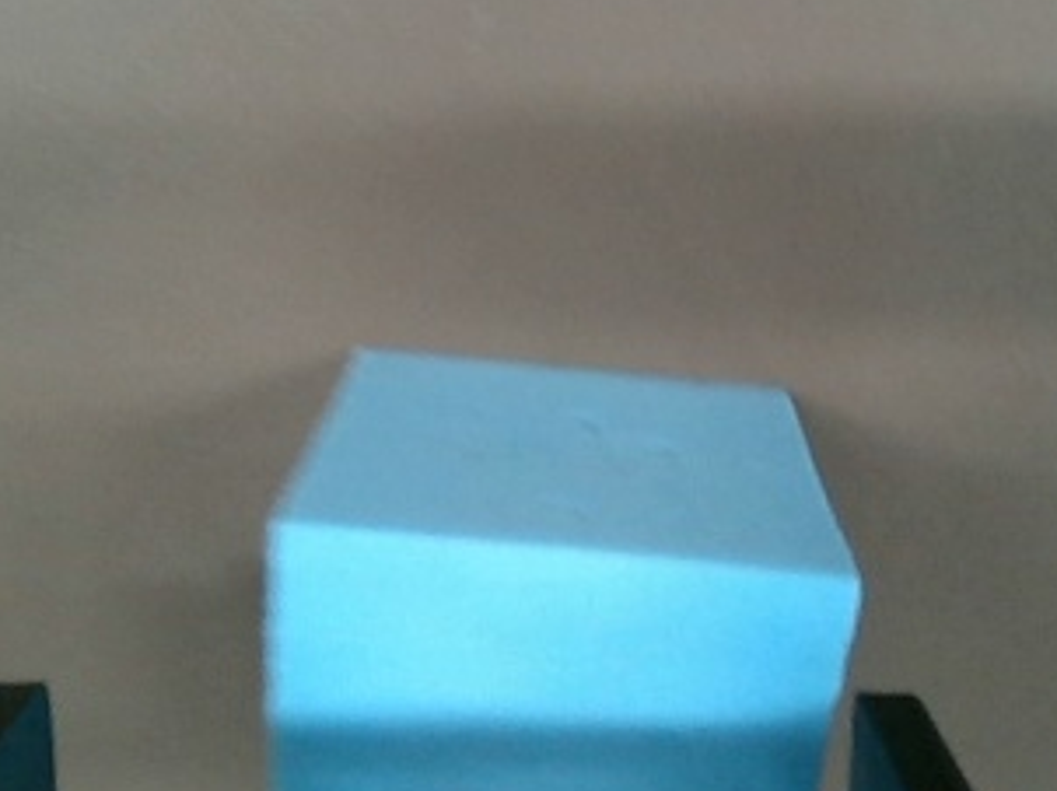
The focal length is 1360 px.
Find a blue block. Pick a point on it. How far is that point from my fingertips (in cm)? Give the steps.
Where the fingertips would meet: at (465, 722), depth ~ 16.4 cm
Blue block: at (565, 589), depth ~ 13.4 cm
Forward = object depth - fingertip depth = 13.4 - 16.4 = -3.0 cm
Right of the fingertips ~ 1.2 cm
Down from the fingertips ~ -2.4 cm
Distance = sqrt(forward**2 + right**2 + down**2) = sqrt((-3.0)**2 + 1.2**2 + (-2.4)**2) = 4.0 cm
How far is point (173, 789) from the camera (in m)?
0.20
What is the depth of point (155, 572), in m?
0.20
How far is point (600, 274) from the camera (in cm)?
18.6
